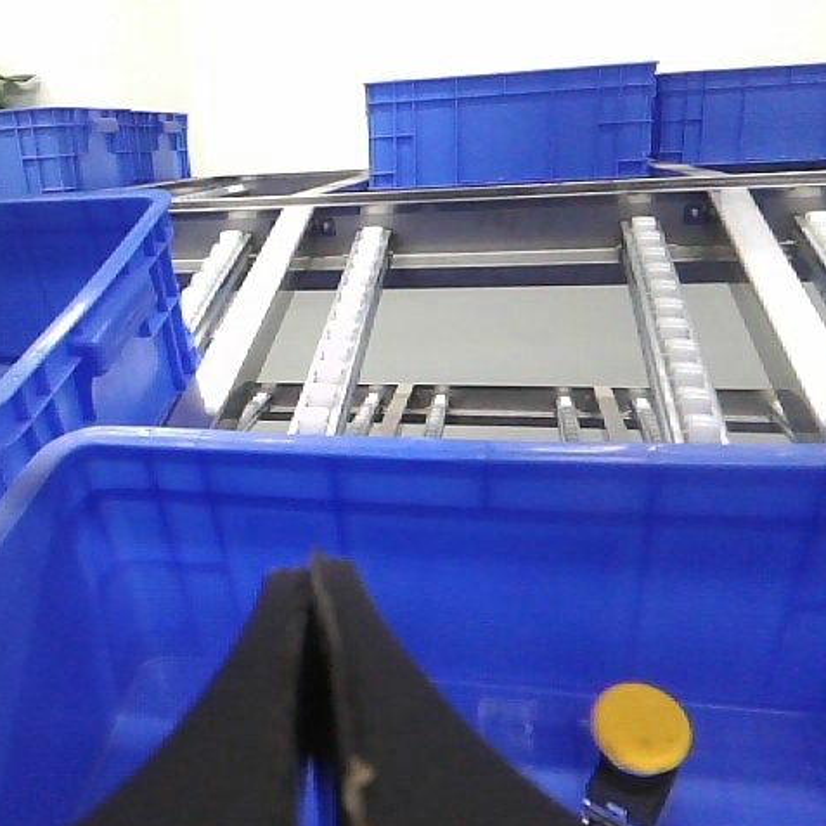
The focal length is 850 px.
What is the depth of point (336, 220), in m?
1.060
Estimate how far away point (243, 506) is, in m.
0.425
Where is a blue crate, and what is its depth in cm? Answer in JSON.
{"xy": [19, 321], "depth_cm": 81.0}
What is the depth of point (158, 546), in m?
0.454
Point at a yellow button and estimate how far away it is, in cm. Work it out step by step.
Pixel: (639, 726)
Opposite edges: (593, 729), (690, 729)
Span in the image = 690 − 593 = 97 px
Real span ≈ 3.8 cm
Distance from the camera = focal length × real span / span in the image = 850 × 3.8 / 97 = 33.3 cm
